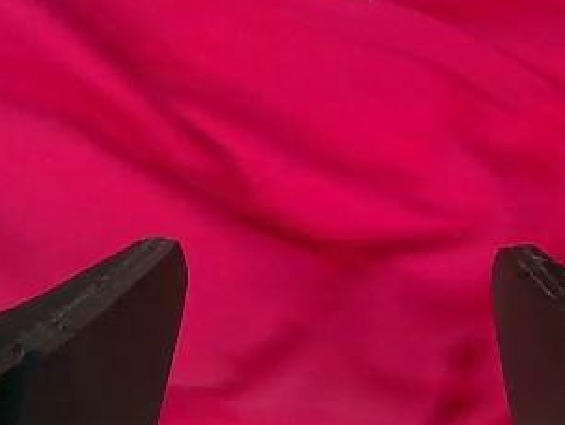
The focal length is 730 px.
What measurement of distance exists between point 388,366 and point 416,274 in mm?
37

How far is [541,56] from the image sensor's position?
26.3 centimetres

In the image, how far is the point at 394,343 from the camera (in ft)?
0.92

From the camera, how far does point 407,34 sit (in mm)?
268

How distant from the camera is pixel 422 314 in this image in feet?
0.92

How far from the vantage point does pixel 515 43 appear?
264 mm

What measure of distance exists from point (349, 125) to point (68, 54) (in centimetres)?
10.3

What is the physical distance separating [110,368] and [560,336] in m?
0.07

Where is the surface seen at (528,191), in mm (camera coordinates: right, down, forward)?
(94, -8, 270)

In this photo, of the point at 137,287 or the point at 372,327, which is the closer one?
the point at 137,287

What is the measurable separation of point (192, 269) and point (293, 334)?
4.6 cm

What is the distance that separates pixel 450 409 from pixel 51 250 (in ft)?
0.53

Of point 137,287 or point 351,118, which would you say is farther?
point 351,118

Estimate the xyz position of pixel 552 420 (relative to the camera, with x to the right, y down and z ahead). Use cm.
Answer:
(3.9, 3.0, 10.4)

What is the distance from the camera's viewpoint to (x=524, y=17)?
264 mm

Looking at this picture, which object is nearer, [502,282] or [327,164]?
[502,282]

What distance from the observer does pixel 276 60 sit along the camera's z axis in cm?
27.2

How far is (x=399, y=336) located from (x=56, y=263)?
131 mm

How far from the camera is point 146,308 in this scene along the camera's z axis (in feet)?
0.43

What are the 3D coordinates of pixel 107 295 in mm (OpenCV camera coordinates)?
(-26, 12, 114)

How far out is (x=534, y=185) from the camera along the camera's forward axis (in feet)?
0.89
